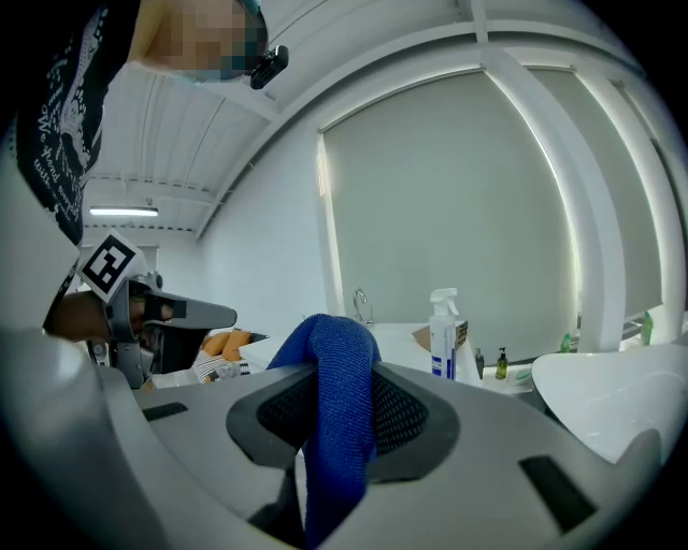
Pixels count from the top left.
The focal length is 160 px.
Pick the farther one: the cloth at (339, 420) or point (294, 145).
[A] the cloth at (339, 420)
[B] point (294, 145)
B
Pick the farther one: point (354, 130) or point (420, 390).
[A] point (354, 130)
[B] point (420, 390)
A
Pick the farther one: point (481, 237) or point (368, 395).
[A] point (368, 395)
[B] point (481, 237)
B
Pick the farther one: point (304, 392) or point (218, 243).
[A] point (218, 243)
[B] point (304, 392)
A
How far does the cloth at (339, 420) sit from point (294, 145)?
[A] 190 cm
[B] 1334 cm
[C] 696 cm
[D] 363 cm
A
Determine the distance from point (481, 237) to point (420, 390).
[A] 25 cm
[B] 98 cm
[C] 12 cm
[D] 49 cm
B
